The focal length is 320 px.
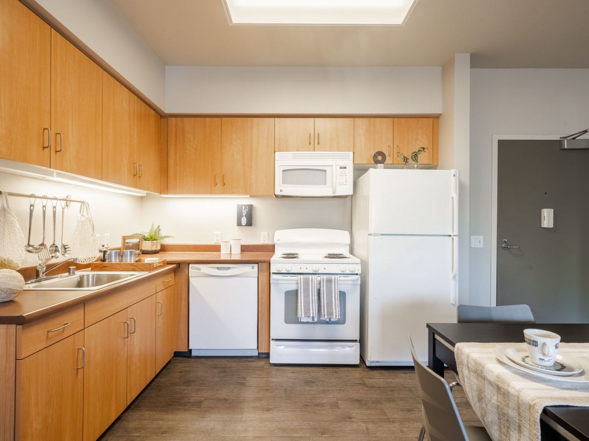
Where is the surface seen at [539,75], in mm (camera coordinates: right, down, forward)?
(2426, -1446, 3185)

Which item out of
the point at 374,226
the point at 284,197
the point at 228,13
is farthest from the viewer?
the point at 284,197

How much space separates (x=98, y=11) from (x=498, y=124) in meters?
3.50

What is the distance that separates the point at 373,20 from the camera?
237 centimetres

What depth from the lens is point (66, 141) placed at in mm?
1818

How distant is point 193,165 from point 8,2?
5.92 ft

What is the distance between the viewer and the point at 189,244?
338 cm

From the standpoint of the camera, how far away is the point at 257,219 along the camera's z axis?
11.4 ft

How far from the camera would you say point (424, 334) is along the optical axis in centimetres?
270

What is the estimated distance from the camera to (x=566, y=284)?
3.09 meters

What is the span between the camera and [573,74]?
3.17 m

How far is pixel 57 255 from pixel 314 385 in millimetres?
1997

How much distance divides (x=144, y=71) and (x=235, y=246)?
1745 millimetres

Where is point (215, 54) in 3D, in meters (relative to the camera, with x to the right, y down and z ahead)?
(-0.71, -1.50, 2.88)

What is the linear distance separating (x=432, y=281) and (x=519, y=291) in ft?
3.73

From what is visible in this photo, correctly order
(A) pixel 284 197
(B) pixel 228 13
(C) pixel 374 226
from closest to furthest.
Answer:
(B) pixel 228 13 → (C) pixel 374 226 → (A) pixel 284 197

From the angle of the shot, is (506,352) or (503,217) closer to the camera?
(506,352)

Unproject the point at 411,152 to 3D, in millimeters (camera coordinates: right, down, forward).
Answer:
(1159, -678, 3166)

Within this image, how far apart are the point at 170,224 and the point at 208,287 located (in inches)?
40.2

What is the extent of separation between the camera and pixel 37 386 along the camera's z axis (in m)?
1.25

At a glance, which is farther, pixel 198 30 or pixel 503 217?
pixel 503 217

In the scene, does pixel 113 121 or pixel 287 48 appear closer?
pixel 113 121

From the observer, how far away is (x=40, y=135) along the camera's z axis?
163 centimetres
